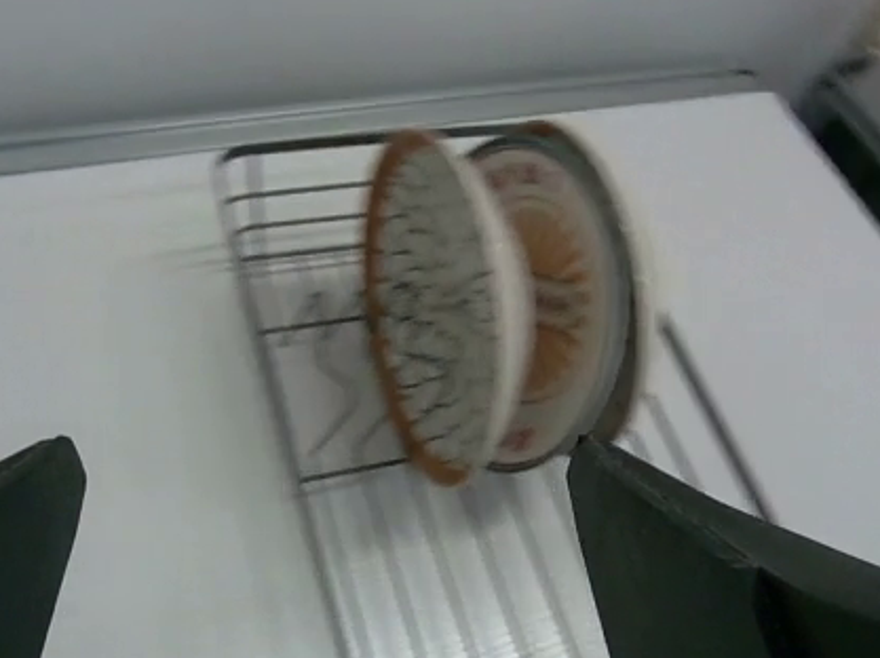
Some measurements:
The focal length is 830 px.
Tell me the distance from the camera to the plate near (446, 271).

Looks like 46.7 centimetres.

I need to center on the plate near (446, 271). Shift left or right?

Right!

fingertips to the dish rack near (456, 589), forward component along the approach axis only?

The dish rack is 13.1 centimetres ahead.

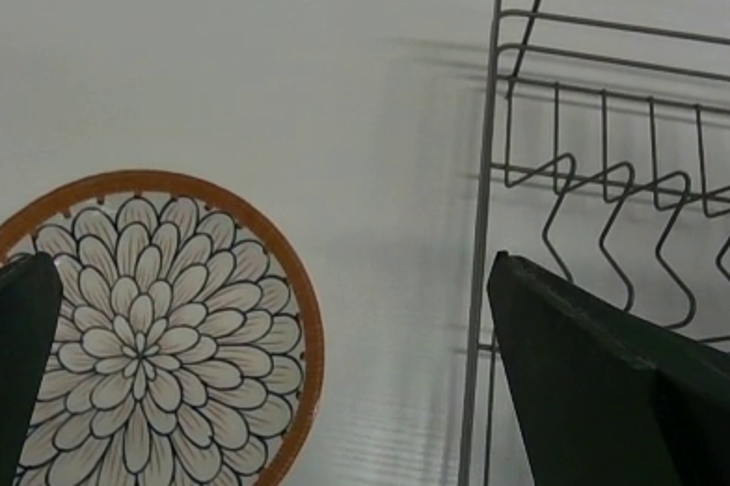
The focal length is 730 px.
Tell me the distance from the camera to the dish rack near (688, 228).

Looks like 45.1 centimetres.

I need to center on the dish rack. Shift left or right?

Right!

fingertips to the plate near (181, 377), forward component along the approach axis only?

The plate near (181, 377) is 9.7 centimetres ahead.

